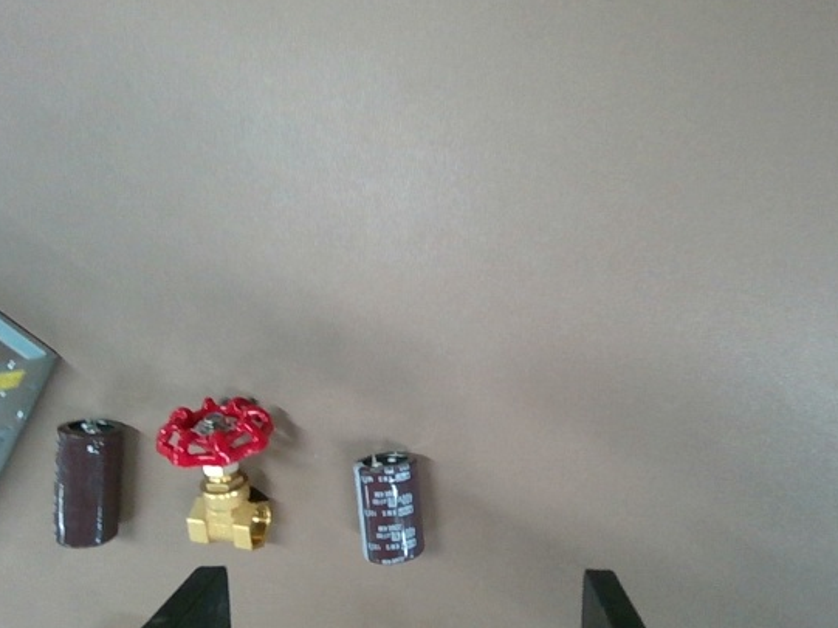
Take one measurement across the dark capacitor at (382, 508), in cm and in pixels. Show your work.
Physical span ≈ 2.8 cm
Endpoints: (358, 511), (418, 505)
Apparent span = √((418 − 358)² + (511 − 505)²) = 60 px
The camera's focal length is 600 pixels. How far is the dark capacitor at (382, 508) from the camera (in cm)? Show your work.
Depth = focal length × physical span / apparent span = 600 × 2.8 / 60 = 28.0 cm
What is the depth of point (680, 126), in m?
0.26
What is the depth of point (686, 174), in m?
0.26
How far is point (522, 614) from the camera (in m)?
0.30
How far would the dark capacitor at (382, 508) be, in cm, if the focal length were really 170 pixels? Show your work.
Depth = focal length × physical span / apparent span = 170 × 2.8 / 60 = 7.9 cm
